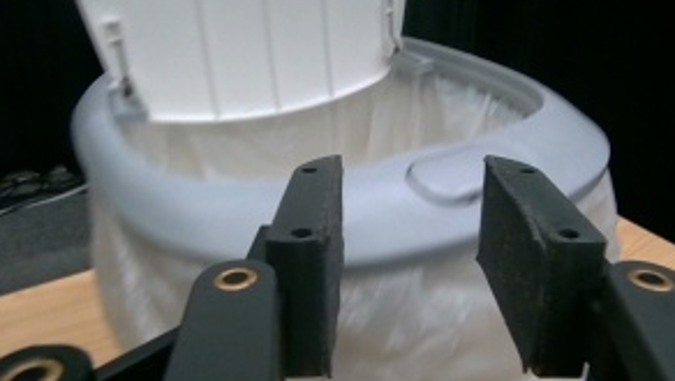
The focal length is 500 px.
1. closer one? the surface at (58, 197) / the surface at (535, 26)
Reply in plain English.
Measured from the camera, the closer of the surface at (58, 197) and the surface at (535, 26) is the surface at (535, 26).
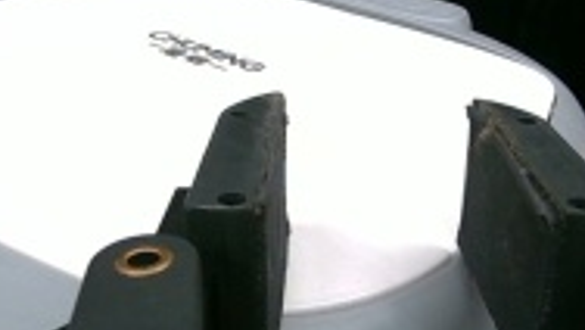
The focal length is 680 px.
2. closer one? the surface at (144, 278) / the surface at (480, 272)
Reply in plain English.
Measured from the camera, the closer of the surface at (144, 278) and the surface at (480, 272) is the surface at (144, 278).
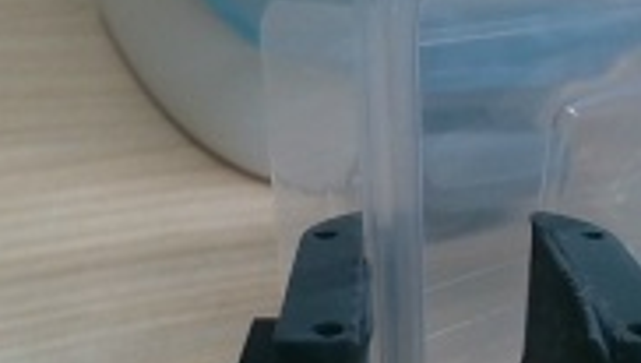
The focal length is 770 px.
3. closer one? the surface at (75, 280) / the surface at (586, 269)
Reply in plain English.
Measured from the camera, the closer of the surface at (75, 280) and the surface at (586, 269) is the surface at (586, 269).
